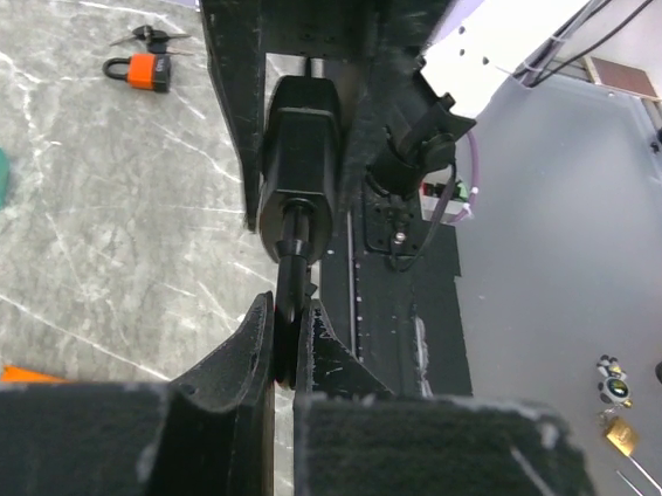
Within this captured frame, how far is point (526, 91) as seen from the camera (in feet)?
2.36

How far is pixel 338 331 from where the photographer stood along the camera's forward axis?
447 millimetres

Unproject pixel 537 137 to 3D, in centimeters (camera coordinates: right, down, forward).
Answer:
(29.8, -16.0, 67.2)

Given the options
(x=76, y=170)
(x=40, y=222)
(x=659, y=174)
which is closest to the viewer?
(x=40, y=222)

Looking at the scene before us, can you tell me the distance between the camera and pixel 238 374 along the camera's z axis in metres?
0.08

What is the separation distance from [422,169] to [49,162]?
371mm

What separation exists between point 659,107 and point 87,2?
0.91m

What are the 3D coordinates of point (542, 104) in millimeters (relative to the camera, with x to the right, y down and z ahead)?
(324, -221, 716)

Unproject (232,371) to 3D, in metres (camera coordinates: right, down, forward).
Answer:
(-0.018, 0.023, 0.084)

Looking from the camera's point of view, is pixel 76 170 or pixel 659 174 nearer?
pixel 76 170

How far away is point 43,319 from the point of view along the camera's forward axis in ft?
1.22

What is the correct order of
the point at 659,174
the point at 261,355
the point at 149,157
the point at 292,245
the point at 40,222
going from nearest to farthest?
the point at 261,355 < the point at 292,245 < the point at 40,222 < the point at 149,157 < the point at 659,174

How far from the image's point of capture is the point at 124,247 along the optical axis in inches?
16.55

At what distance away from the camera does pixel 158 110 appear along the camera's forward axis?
506 mm

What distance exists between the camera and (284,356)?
0.311ft

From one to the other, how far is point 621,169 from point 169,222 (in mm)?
651

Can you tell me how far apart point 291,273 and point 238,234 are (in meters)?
0.34

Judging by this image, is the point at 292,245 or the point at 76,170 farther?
the point at 76,170

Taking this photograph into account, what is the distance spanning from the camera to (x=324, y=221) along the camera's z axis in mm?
145

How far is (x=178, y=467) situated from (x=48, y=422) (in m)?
0.01

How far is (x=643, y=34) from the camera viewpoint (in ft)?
2.63

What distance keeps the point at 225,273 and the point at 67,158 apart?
19.8cm

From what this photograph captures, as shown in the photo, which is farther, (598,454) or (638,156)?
(638,156)
